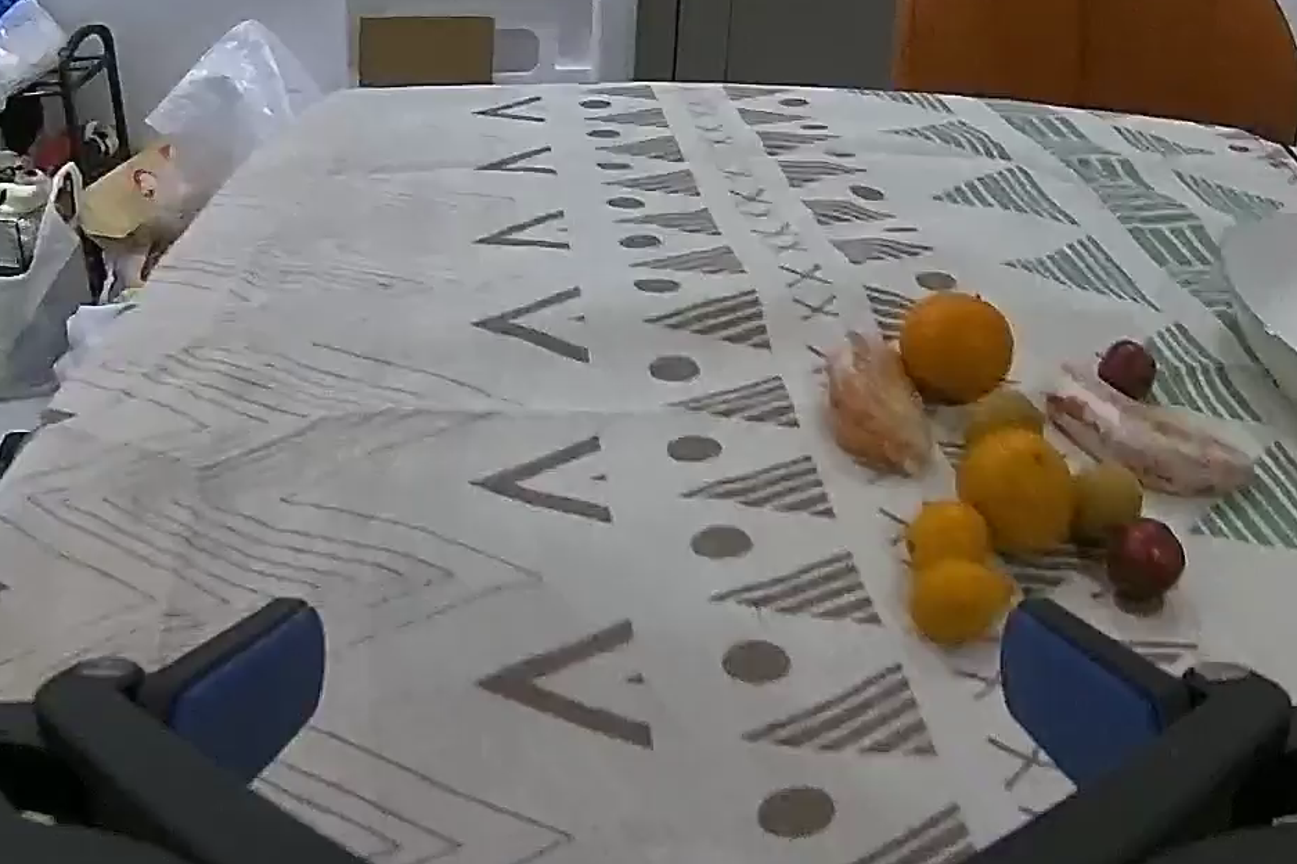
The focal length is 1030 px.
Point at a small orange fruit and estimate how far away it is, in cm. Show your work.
Position in the image: (958, 346)
Edges: (956, 292), (956, 402)
Size in the image = 402 - 292 = 110 px
Actual size: about 4.0 cm
Depth = focal length * actual size / size in the image = 1030 * 4.0 / 110 = 37.5 cm
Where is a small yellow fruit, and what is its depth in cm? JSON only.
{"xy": [1012, 478], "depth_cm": 29.0}
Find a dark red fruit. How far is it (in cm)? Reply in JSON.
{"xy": [1128, 366], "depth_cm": 37.0}
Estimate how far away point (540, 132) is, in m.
0.57
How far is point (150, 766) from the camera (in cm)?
7.1
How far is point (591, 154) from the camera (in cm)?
54.3
